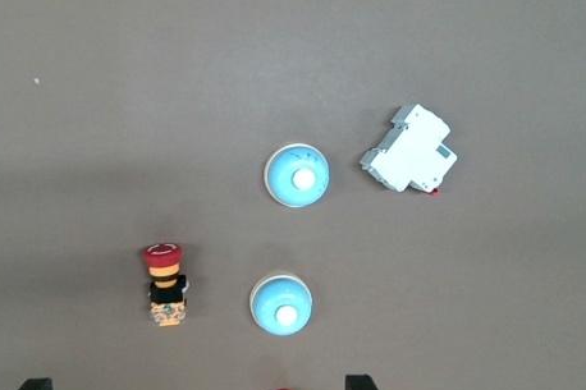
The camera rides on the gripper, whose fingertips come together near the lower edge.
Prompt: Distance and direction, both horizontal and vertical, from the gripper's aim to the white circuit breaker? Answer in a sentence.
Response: The alignment correction needed for the white circuit breaker in the end effector's frame is 188 mm right and 69 mm up.

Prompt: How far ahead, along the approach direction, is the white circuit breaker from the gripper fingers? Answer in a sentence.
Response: For the fingertips to be even with the white circuit breaker, the arm must advance 319 mm.

